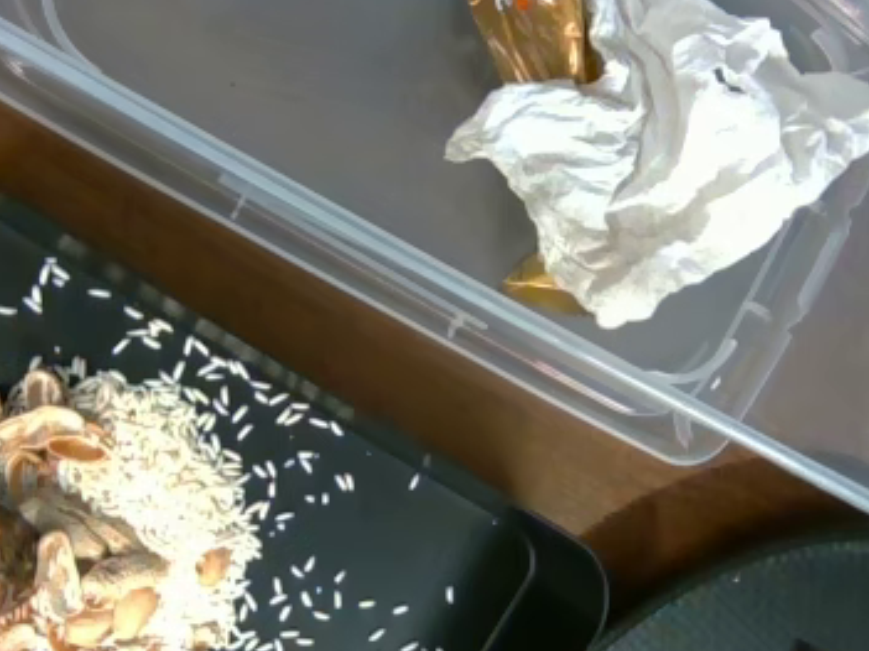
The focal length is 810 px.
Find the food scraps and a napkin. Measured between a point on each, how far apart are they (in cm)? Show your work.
Food scraps: at (60, 563), depth ≈ 25.4 cm
Napkin: at (679, 139), depth ≈ 24.4 cm
Gap in the image plane ≈ 23.3 cm
Depth gap = 25.4 − 24.4 = 1.0 cm
Total distance = √(gap in the image plane² + depth gap²) = √(23.3² + 1.0²) = 23.3 cm
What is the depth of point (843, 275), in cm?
30.4
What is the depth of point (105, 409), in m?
0.26
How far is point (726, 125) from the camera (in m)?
0.24
